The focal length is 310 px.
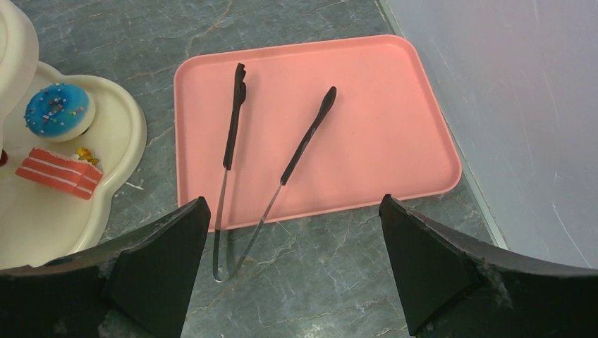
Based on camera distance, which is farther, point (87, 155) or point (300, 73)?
point (300, 73)

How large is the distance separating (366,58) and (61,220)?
0.39m

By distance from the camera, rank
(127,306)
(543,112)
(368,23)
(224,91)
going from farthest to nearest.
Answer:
1. (368,23)
2. (224,91)
3. (543,112)
4. (127,306)

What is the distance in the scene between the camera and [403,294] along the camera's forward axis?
0.12 m

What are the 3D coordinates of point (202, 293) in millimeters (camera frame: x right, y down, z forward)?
(-91, 118, 291)

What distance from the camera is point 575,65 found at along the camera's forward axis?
24.6 centimetres

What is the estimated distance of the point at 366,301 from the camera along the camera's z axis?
0.963 feet

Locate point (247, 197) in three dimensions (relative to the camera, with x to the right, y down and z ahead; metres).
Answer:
(-0.053, 0.029, 0.324)

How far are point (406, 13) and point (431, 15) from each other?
0.06 meters

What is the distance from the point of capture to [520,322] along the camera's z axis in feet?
0.20

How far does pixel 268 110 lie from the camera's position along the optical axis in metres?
0.36

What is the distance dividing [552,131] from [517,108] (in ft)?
0.13

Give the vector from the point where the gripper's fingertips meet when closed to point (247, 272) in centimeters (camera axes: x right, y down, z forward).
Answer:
(-4.7, 8.4, 15.0)

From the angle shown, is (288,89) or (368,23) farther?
(368,23)

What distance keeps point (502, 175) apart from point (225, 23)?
39.6 cm

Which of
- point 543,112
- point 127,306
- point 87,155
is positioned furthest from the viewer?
point 87,155

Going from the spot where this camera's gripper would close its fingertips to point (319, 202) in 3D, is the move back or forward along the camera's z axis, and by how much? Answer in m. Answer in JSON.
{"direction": "forward", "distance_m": 0.175}

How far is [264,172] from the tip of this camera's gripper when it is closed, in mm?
189

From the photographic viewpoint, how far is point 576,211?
0.27 m

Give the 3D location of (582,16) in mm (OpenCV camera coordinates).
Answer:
(218, -118, 233)

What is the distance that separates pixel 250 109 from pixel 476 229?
0.28 m

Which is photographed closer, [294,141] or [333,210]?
[333,210]

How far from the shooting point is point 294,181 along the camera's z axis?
0.33 m

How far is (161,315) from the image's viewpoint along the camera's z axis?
0.10m

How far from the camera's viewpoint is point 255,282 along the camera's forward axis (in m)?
0.30

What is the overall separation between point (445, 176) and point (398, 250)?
0.823 ft

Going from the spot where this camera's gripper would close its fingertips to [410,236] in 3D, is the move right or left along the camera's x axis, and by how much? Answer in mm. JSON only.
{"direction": "right", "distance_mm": 43}
